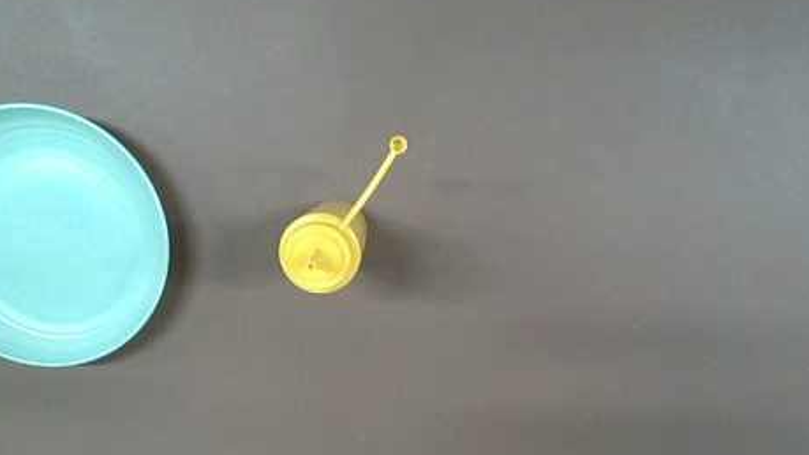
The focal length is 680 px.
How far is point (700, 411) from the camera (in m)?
0.566
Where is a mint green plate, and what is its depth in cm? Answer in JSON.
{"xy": [37, 226], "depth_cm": 53.0}
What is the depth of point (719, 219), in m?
0.532
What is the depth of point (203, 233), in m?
0.535
